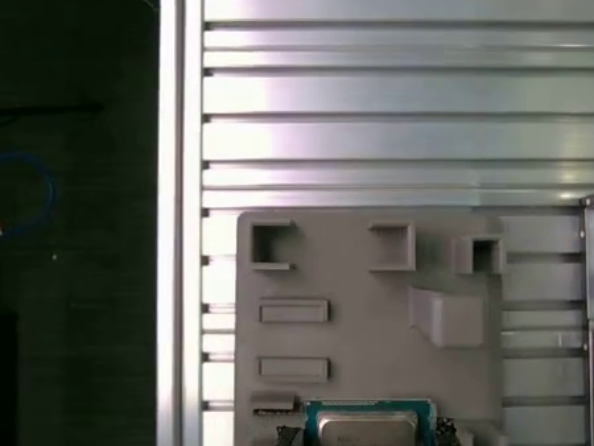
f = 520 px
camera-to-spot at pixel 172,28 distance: 0.5m
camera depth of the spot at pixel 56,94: 1.4m
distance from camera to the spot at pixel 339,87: 0.4m
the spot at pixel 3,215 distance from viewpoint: 1.3m
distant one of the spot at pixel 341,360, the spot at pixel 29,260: the spot at pixel 29,260
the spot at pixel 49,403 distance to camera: 1.3m
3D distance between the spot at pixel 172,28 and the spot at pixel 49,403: 1.1m
